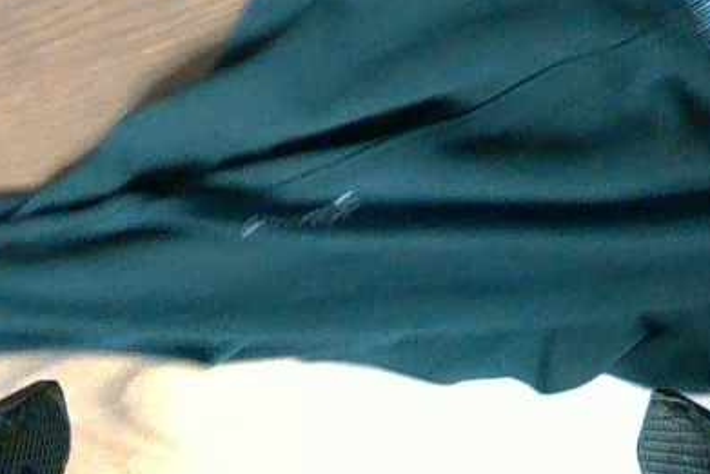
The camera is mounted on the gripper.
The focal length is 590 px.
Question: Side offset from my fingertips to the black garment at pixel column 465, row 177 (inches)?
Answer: 1.3 in right

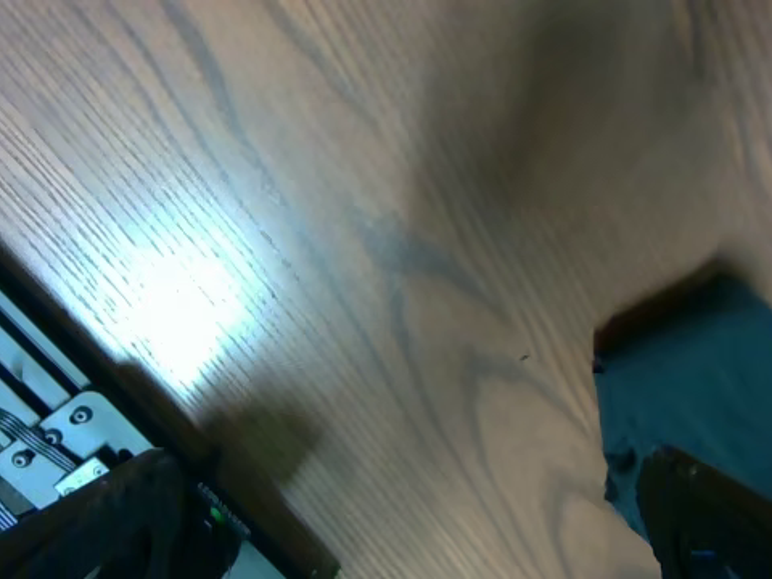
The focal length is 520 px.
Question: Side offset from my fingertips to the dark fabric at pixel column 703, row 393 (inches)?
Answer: 6.9 in right

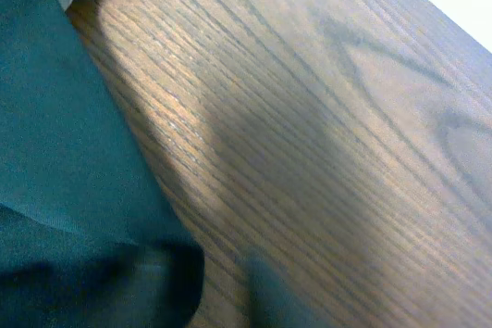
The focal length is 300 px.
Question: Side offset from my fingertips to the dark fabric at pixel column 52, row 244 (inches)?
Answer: 2.2 in left

